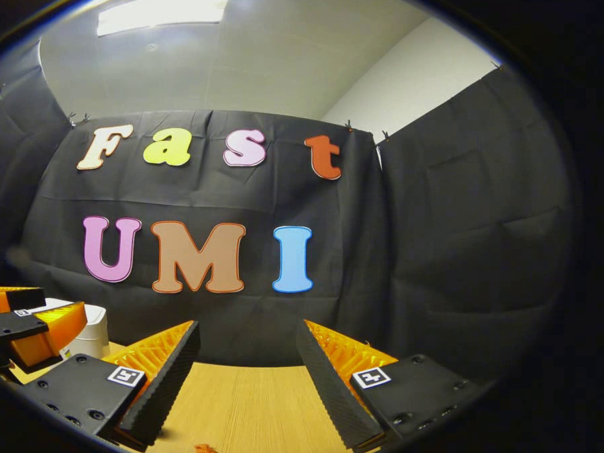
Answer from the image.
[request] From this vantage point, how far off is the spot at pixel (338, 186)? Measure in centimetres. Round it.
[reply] 97 cm
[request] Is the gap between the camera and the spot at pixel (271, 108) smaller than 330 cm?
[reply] yes
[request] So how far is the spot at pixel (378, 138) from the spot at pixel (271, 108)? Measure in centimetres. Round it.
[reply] 138 cm
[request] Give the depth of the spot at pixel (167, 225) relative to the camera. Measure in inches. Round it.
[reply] 27 in
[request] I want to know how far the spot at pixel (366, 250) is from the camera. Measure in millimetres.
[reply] 896 mm
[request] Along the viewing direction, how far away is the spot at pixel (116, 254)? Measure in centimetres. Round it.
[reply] 60 cm
